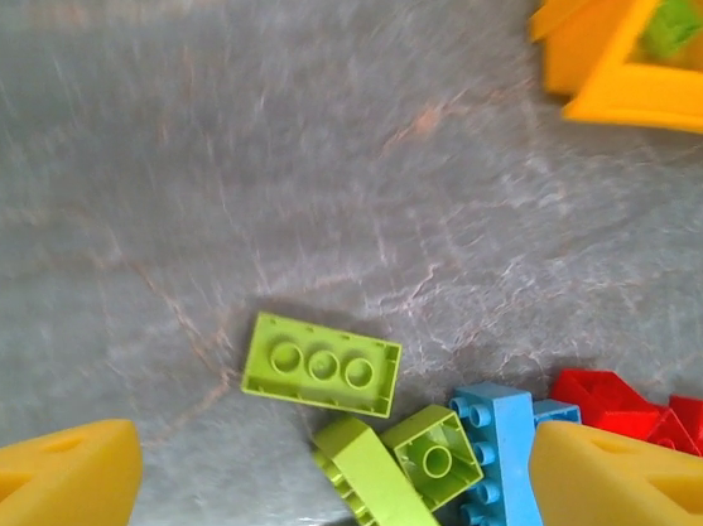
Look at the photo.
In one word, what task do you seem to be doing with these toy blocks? Sorting
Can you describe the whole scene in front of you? Several toy building blocks in lime green, blue and red lie on a grey, veined stone-like surface, mostly toward the lower right. An orange-yellow object with something green inside it sits in the upper right corner. Two yellow gripper fingers show at the bottom left and right edges.
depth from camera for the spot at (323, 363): Roughly 21.0 cm.
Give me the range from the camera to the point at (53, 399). Roughly 18.3 cm.
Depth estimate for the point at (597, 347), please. Roughly 26.8 cm.
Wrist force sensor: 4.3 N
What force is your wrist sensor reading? My wrist force sensor reads 4.3 N.
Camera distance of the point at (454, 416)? Roughly 21.0 cm.
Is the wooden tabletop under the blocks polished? The surface looks like grey stone, not wood.
